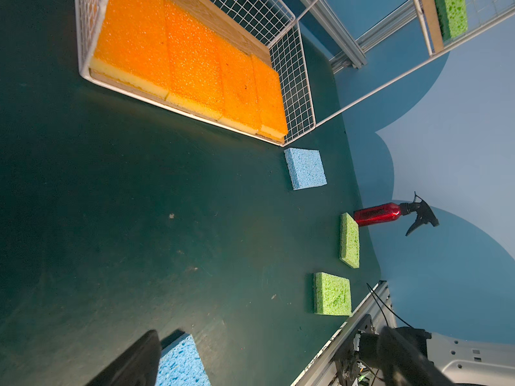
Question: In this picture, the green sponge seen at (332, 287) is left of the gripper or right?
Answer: Right, judging by the image.

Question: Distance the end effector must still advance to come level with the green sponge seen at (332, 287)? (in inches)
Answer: 10.3 in ahead.

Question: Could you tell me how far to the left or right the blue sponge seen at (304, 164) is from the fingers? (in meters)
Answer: Roughly 0.079 m to the right.

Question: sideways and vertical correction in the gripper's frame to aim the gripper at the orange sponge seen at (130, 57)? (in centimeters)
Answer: Move 12.9 cm to the left and 12.1 cm up.

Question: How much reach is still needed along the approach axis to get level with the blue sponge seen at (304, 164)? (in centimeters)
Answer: Estimated 38.2 cm.

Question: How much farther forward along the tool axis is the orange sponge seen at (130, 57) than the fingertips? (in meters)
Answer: Close to 0.189 m.

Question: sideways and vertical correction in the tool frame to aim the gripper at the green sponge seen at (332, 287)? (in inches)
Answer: In the gripper frame, pointing the fingers straight at the green sponge seen at (332, 287) calls for a shift of 5.1 in to the right and 8.8 in down.

